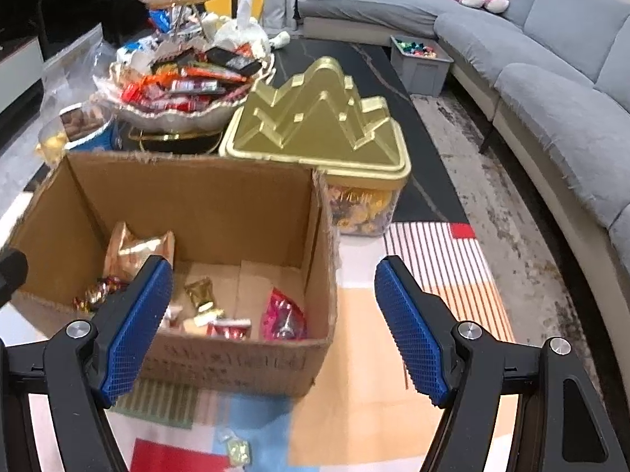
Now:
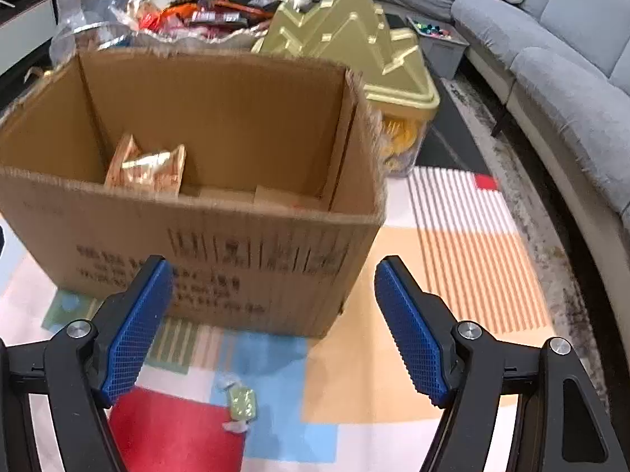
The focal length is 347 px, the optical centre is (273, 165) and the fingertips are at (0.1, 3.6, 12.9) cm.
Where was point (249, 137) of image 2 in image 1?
[230, 225]
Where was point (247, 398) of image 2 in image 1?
[242, 448]
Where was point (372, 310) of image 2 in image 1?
[349, 367]
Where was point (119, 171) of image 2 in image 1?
[116, 257]
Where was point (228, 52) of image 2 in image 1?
[203, 154]
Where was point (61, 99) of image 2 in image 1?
[57, 203]
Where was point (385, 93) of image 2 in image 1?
[356, 168]
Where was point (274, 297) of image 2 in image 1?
[256, 378]
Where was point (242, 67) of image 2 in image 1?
[216, 170]
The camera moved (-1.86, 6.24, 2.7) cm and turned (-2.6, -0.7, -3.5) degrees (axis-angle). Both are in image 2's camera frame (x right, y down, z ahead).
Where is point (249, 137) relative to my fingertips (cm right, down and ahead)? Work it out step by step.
Same point in image 1: (230, 225)
Lens distortion: small
With the camera's turn undone = (230, 225) rotated by (2.6, 0.7, 3.5) degrees = (231, 206)
Disparity in y = 206 − 137 = 69 px
Pixels from centre = 206 − 165 = 41 px
Depth = (focal length × move down − pixels from centre × move ahead) / disparity = (347 × 6.24 − 41 × 2.7) / 69 = (2165.28 − 110.7) / 69 = 2054.58 / 69 = 29.8 cm
Right of the camera = (x − centre x) × depth / focal length = (249 − 273) × 29.8 / 347 = -2.1 cm
Down from the camera = (y − centre y) × depth / focal length = (137 − 165) × 29.8 / 347 = -2.4 cm
From the fingertips = (right, down, depth) − fingertips = (-2.1, -2.4, 29.8) − (0.1, 3.6, 12.9) = (-2.2, -6.0, 16.9) cm
Would closing now pinch that exact spot? no
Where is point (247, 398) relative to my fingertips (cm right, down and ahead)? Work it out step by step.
Same point in image 1: (242, 448)
Lens distortion: too large to triangulate
Depth by eye ≈ 19.2 cm
Right of the camera ≈ -1.8 cm
Down from the camera ≈ 15.5 cm
From the fingertips = (right, down, depth) − fingertips = (-1.8, 15.5, 19.2) − (0.1, 3.6, 12.9) = (-1.9, 11.9, 6.3) cm
Would closing now pinch that exact spot? no
